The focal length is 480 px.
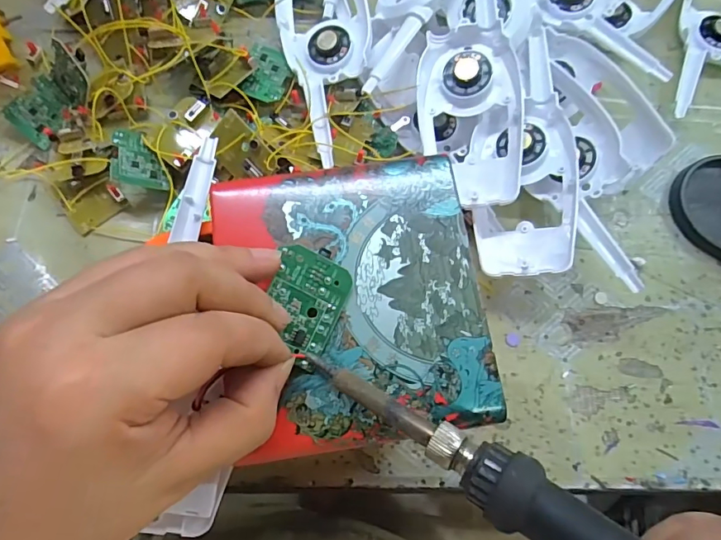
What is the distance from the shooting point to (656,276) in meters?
0.299

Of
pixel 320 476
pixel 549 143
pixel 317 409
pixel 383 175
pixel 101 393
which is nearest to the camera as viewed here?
pixel 101 393

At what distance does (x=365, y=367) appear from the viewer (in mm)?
186

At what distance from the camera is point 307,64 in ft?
1.022

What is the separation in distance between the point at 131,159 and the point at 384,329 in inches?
7.76

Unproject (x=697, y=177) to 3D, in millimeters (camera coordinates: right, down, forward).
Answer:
(222, -61, 316)

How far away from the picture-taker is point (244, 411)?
6.02 inches

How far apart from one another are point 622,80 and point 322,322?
246 mm

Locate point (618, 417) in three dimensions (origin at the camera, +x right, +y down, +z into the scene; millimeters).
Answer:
(147, 84, 273)

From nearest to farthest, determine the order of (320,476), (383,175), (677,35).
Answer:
(383,175)
(320,476)
(677,35)

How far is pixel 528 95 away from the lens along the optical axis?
0.292 m

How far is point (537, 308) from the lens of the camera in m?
0.290

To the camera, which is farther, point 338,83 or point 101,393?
point 338,83

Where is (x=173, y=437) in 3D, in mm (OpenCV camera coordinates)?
(-55, 49, 139)

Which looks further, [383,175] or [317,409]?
[383,175]

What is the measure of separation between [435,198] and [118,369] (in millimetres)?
140

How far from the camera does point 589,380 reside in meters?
0.277

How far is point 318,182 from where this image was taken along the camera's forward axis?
8.21 inches

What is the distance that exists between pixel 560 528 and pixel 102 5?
0.381m

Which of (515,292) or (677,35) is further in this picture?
(677,35)

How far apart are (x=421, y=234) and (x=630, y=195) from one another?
19.0 cm

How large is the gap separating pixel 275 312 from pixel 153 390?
0.055m

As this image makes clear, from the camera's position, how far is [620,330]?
11.32 inches
